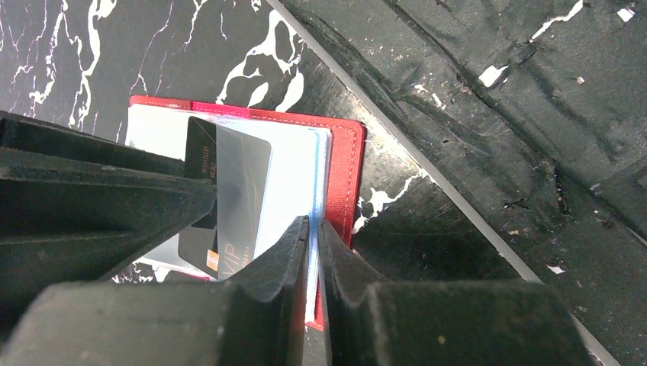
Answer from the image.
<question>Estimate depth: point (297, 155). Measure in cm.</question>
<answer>roughly 15 cm</answer>
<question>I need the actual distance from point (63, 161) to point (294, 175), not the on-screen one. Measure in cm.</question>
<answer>roughly 8 cm</answer>
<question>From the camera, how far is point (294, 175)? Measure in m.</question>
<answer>roughly 0.15 m</answer>
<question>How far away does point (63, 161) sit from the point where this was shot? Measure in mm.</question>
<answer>roughly 108 mm</answer>
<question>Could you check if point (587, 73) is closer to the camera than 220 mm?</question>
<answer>yep</answer>
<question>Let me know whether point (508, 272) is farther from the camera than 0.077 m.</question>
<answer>yep</answer>
